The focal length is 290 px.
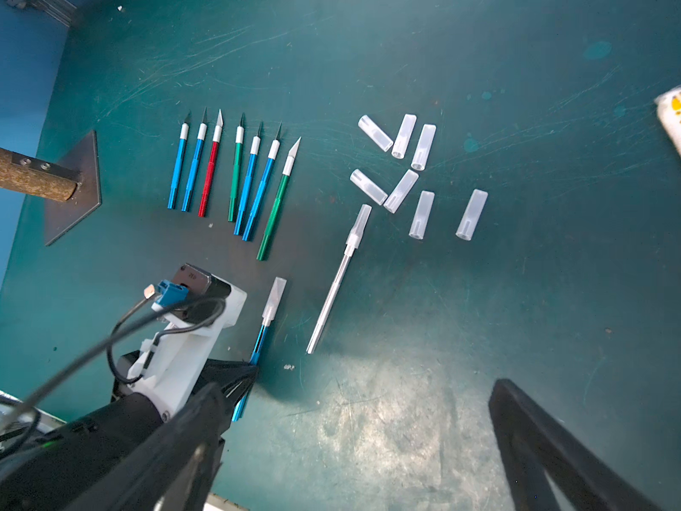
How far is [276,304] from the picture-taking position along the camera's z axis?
310 mm

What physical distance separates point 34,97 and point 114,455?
74.1cm

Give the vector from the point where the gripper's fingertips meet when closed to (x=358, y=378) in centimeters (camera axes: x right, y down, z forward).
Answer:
(1.2, 5.7, 16.8)

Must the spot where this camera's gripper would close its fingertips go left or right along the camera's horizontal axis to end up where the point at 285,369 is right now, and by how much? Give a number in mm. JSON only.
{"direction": "left", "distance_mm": 58}

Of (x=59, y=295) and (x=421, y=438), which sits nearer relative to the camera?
(x=421, y=438)

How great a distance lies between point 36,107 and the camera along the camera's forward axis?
22.96 inches

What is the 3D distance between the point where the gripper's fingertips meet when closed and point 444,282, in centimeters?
17.3

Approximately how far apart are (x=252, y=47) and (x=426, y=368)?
42.1cm

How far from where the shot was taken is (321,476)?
0.267 metres

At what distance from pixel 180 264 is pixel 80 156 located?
0.330 m

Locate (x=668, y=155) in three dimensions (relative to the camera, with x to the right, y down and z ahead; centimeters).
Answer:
(23.9, -6.7, 19.5)

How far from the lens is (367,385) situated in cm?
26.1

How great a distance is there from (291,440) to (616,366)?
0.269 m

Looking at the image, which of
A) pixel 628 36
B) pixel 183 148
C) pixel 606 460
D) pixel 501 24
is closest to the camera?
pixel 606 460

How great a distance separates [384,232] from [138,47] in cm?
54.6

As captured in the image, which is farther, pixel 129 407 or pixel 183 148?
pixel 183 148

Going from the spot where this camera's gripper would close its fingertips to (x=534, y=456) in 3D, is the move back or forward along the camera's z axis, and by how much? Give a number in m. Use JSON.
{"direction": "back", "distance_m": 0.020}

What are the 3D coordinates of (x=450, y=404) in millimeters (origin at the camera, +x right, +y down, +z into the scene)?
(89, 111, 233)

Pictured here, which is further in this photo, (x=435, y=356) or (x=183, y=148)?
(x=183, y=148)

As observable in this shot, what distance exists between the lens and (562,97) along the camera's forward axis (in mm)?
226

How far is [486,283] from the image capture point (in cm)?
23.3

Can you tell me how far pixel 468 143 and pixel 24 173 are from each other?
603mm

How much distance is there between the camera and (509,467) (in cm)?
8.8

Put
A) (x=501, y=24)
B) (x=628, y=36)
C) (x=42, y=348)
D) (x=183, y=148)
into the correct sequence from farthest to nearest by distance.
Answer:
(x=42, y=348) → (x=183, y=148) → (x=501, y=24) → (x=628, y=36)

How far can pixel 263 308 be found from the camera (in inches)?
12.43

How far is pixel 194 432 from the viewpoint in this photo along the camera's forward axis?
86 mm

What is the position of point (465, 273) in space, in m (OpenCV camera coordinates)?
(0.107, 0.013, 0.240)
